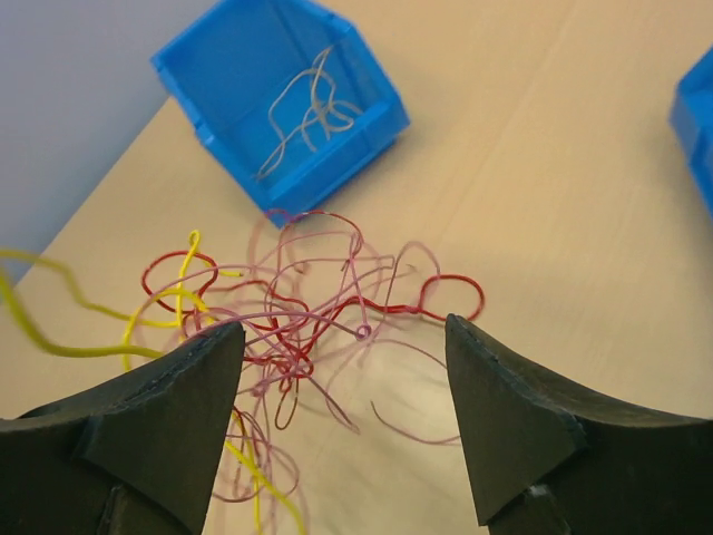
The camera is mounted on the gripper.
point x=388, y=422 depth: 29.9 cm
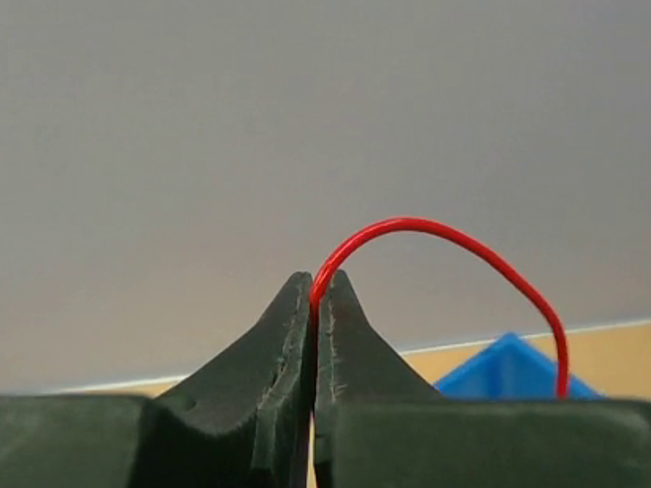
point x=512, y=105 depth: 57.2 cm
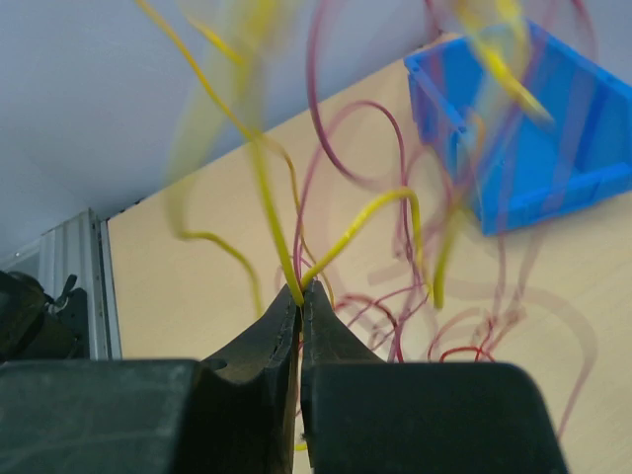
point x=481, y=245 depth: 42.0 cm
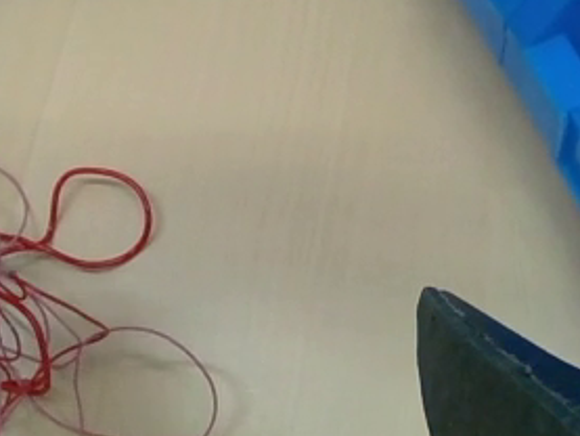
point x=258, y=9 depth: 37.2 cm
